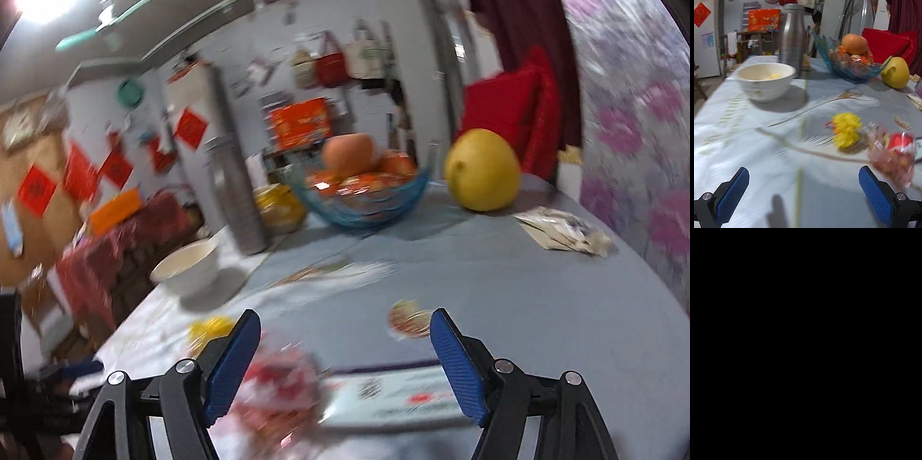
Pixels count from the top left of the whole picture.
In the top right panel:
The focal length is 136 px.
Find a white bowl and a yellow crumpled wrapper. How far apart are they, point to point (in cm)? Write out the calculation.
White bowl: at (766, 81), depth ≈ 19.6 cm
Yellow crumpled wrapper: at (846, 130), depth ≈ 17.7 cm
Offset across the image ≈ 13.7 cm
Depth offset = 19.6 − 17.7 = 1.9 cm
Total distance = √(offset across the image² + depth offset²) = √(13.7² + 1.9²) = 13.8 cm
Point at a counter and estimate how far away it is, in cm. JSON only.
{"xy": [751, 156], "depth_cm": 16.6}
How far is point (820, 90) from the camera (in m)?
0.314
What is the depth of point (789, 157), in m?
0.172
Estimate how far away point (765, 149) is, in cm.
17.6
